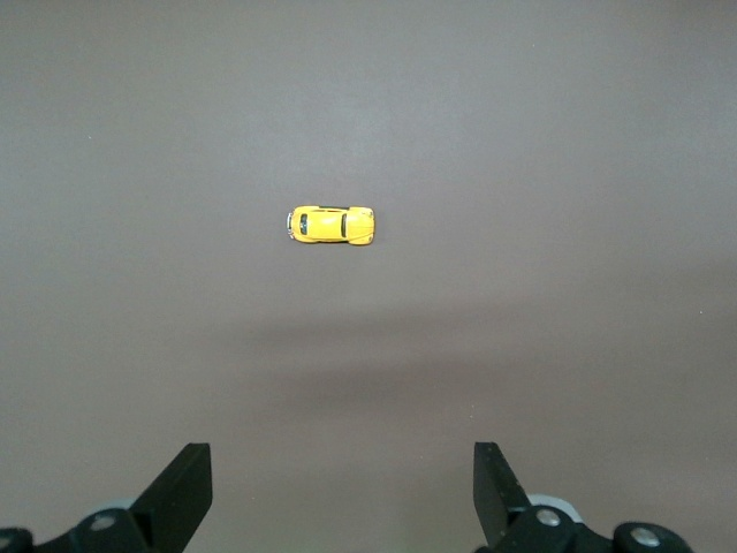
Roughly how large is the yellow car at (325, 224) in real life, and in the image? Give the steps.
Real size ~ 11.0 cm
Opposite edges: (287, 224), (373, 226)
Apparent size = sqrt((373 - 287)**2 + (226 - 224)**2) = 86 px
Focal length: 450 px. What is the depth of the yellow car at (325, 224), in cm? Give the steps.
Depth = focal length * real size / apparent size = 450 * 11.0 / 86 = 57.6 cm
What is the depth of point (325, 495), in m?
0.641
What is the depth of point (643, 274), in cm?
59.8
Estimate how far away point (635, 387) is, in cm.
62.3
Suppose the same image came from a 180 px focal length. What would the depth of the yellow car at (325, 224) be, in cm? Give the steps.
Depth = focal length * real size / apparent size = 180 * 11.0 / 86 = 23.0 cm
